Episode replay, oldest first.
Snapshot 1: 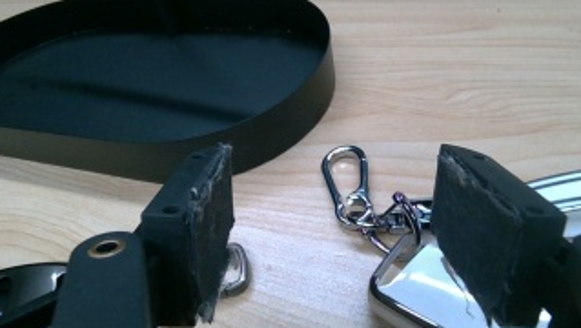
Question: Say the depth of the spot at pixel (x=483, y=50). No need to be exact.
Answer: ~0.24 metres

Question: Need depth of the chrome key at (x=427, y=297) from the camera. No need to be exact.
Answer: ~0.13 metres

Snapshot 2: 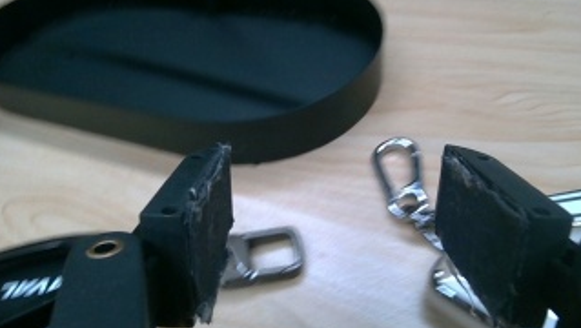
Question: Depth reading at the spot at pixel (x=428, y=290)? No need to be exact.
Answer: ~0.15 metres

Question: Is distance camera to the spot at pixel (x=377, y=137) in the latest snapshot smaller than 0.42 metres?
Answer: yes

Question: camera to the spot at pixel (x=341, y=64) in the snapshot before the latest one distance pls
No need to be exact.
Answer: ~0.25 metres

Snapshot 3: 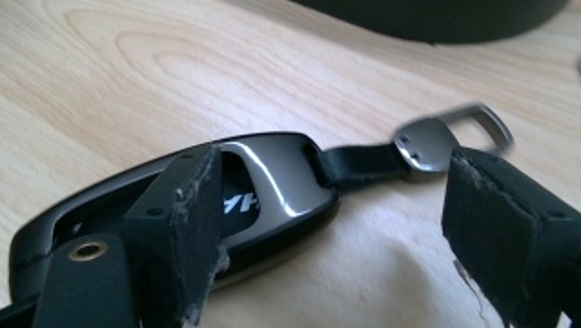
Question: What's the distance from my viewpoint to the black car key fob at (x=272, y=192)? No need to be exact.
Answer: ~0.11 metres

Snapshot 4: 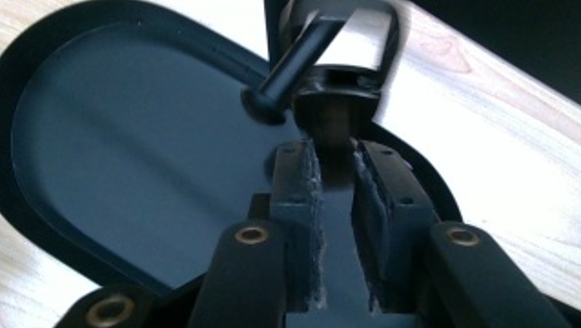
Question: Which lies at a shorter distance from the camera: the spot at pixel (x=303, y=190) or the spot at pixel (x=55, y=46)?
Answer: the spot at pixel (x=303, y=190)

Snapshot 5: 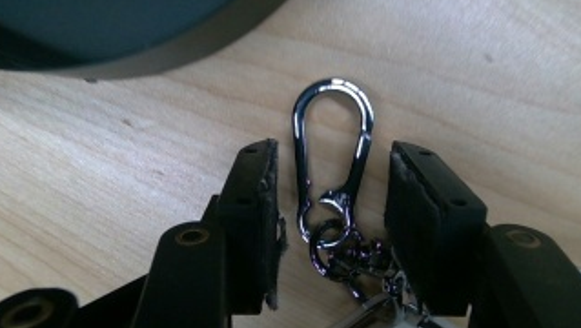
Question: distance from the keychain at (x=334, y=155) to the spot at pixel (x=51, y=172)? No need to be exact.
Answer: ~0.08 metres

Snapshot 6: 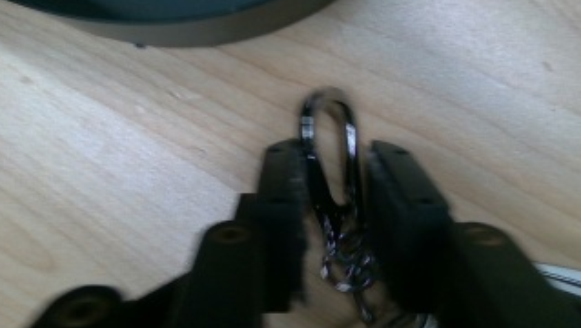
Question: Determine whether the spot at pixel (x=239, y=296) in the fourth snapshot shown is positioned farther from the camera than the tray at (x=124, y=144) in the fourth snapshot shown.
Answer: no

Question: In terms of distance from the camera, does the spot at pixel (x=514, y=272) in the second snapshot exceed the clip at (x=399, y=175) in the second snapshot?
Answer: no

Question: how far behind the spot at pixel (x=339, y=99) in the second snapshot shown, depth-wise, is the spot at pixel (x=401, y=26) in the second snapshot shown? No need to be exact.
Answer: ~0.08 metres

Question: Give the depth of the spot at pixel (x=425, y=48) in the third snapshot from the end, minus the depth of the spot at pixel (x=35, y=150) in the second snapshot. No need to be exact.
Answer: 0.03 metres

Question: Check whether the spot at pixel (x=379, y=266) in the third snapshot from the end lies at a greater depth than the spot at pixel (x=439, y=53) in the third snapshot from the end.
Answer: no

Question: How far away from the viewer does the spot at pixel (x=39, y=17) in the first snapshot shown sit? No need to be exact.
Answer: ~0.34 metres

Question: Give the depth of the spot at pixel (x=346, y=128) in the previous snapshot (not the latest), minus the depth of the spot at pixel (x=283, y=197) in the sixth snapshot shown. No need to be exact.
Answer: 0.04 metres

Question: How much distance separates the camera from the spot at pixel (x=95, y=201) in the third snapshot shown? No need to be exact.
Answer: ~0.09 metres

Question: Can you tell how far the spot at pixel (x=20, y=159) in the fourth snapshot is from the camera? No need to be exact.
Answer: ~0.25 metres

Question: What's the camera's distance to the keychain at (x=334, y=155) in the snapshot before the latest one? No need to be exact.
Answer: ~0.11 metres

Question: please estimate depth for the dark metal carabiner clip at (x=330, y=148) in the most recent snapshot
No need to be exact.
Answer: ~0.11 metres

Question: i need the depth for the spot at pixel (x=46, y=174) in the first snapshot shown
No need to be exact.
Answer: ~0.23 metres

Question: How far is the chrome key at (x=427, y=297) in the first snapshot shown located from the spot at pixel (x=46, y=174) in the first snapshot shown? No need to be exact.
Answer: ~0.21 metres

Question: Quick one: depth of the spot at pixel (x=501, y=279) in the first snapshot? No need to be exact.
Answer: ~0.07 metres

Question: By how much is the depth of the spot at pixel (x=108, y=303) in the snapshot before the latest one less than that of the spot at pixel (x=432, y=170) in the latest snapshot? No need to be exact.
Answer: 0.04 metres

